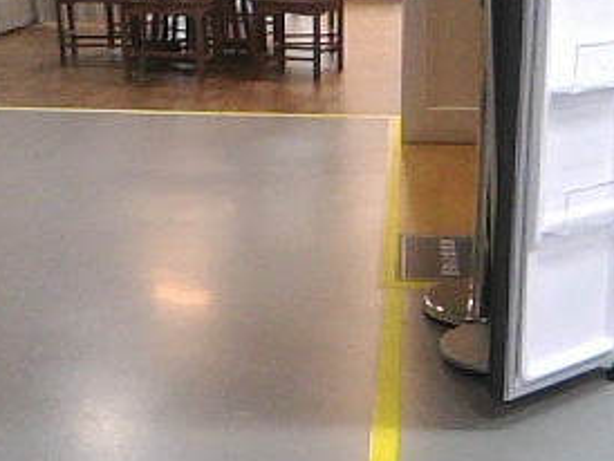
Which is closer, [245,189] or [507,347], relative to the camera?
[507,347]

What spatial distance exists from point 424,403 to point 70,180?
2247mm

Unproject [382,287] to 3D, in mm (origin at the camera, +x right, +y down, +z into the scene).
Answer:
(199, 151, 2925)

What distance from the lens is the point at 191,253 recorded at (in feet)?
10.67

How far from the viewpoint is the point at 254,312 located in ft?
9.12

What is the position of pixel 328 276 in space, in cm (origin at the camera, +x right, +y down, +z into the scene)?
(5.9, 12.6, 304.0)

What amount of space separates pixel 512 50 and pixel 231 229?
1658 millimetres

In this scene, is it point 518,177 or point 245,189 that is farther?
point 245,189

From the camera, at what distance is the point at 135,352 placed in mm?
2552

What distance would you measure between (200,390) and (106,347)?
1.113 ft

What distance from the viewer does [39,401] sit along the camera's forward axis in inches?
90.76

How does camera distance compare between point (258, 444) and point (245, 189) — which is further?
point (245, 189)

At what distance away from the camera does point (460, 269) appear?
120.19 inches

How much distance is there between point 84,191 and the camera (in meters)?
3.98

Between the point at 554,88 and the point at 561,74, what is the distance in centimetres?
2.6

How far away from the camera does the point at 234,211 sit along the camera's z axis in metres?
3.69

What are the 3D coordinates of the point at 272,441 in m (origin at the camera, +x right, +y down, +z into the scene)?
(-0.066, 0.401, 2.095)

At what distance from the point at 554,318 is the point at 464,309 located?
0.52 m

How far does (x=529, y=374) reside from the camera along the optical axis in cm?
213.4

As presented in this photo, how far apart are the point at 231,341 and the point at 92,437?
20.94 inches

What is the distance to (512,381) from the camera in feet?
6.93
